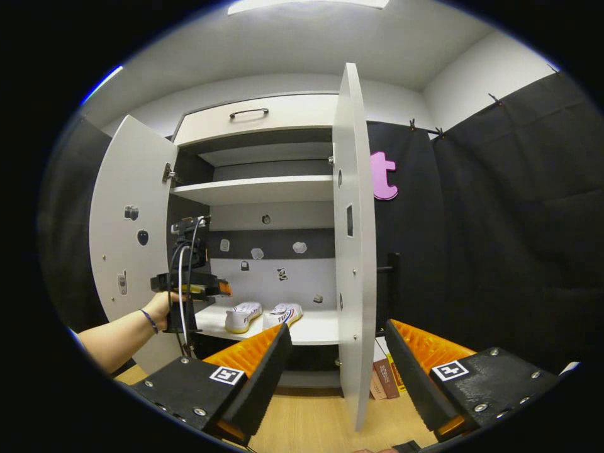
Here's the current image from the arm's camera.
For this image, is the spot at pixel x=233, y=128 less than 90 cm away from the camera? yes
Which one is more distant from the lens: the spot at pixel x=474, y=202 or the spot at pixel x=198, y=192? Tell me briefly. That would be the spot at pixel x=474, y=202.
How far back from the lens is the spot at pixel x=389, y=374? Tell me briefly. It's roughly 36.0 cm from the lens.
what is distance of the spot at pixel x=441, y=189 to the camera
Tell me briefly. Its depth is about 84.7 cm.
